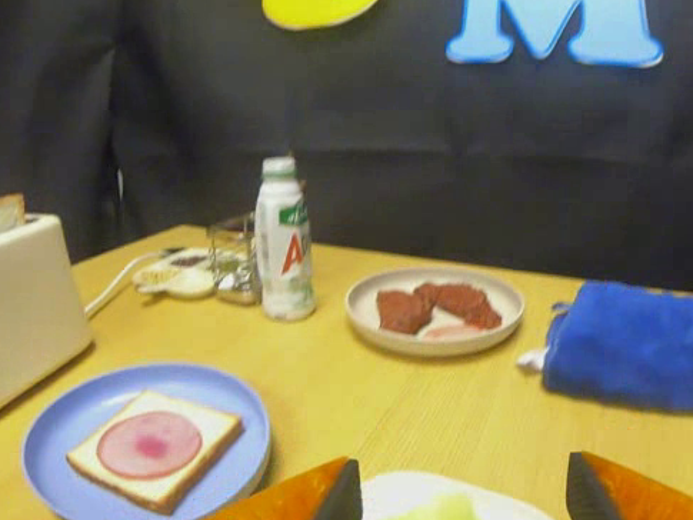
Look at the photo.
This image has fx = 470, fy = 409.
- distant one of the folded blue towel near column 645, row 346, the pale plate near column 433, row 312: the pale plate
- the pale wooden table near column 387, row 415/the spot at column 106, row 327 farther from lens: the spot at column 106, row 327
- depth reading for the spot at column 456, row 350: 44 centimeters
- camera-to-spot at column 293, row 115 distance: 85 centimeters
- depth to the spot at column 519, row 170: 70 centimeters
